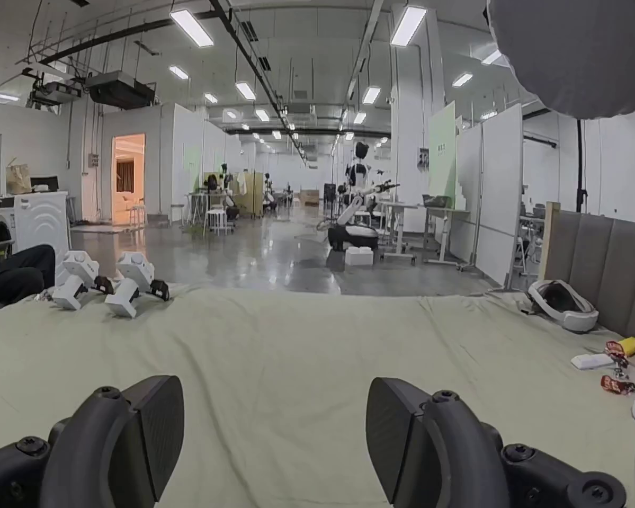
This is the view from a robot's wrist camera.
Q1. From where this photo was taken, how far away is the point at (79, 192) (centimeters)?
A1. about 536 centimetres

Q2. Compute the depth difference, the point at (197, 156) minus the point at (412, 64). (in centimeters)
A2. about 148 centimetres

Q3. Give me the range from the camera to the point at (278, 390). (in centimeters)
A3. about 50 centimetres

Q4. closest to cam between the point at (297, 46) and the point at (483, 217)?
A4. the point at (483, 217)

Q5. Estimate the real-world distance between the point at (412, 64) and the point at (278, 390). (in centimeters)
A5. about 677 centimetres

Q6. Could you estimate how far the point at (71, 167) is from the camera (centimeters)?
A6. about 522 centimetres

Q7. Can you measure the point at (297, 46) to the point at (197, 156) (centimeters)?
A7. about 366 centimetres

